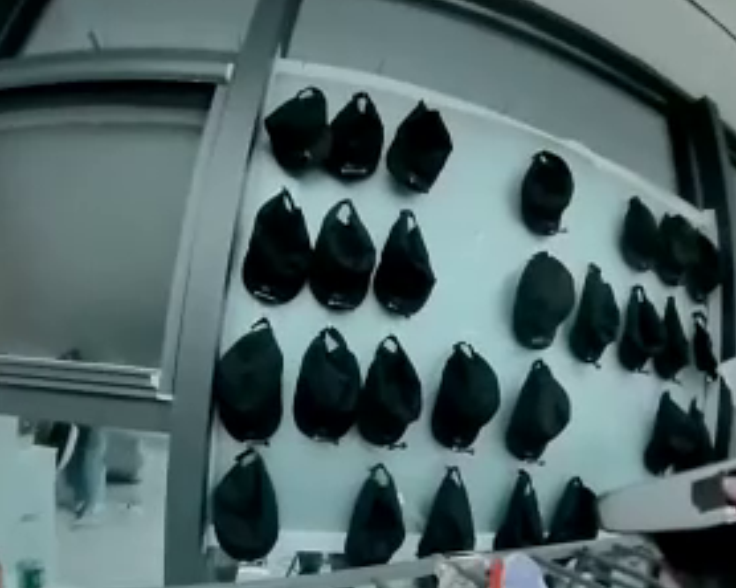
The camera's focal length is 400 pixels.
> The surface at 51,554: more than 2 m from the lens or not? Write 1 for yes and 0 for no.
0
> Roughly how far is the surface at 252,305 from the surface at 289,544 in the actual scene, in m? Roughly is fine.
0.57 m.
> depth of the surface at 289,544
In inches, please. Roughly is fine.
31 in.
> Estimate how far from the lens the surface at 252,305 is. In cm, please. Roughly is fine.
92 cm.
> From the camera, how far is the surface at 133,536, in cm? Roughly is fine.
83 cm.
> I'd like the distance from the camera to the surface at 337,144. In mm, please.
1029 mm.
